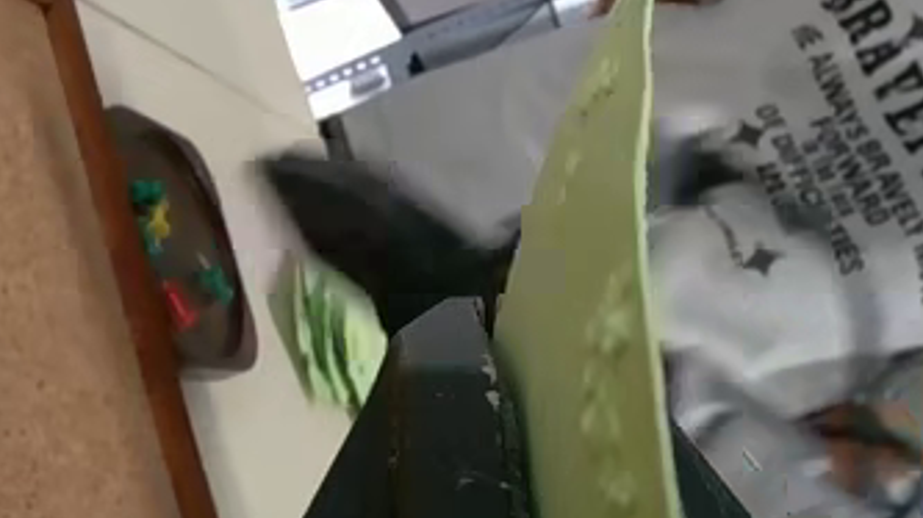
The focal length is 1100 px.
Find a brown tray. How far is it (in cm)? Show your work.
Position in the image: (217, 344)
Edges: (151, 120), (226, 373)
Size in pixels = √((226 - 151)² + (373 - 120)²) = 264 px
True size ≈ 9.0 cm
Depth = focal length × true size / size in pixels = 1100 × 9.0 / 264 = 37.5 cm
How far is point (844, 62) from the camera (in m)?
0.81
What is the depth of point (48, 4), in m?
0.32
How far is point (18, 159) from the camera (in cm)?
27.6
